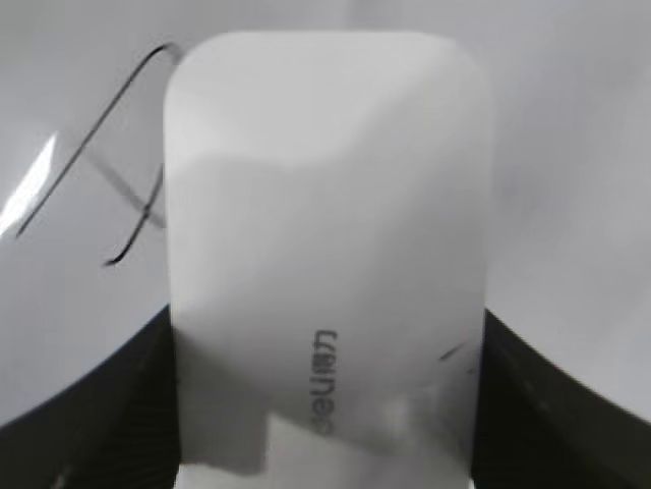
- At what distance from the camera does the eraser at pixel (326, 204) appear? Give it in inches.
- Maybe 4 inches.
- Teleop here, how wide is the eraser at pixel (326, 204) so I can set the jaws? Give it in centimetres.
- 6 centimetres, roughly.
